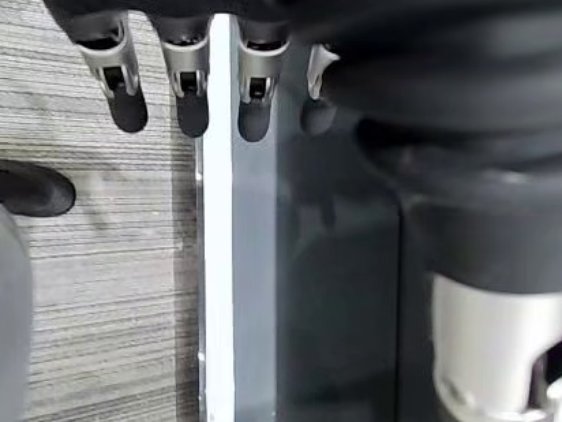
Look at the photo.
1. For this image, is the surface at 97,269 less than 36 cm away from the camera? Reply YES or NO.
NO.
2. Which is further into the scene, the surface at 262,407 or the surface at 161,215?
The surface at 161,215.
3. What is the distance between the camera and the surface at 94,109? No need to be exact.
About 57 cm.
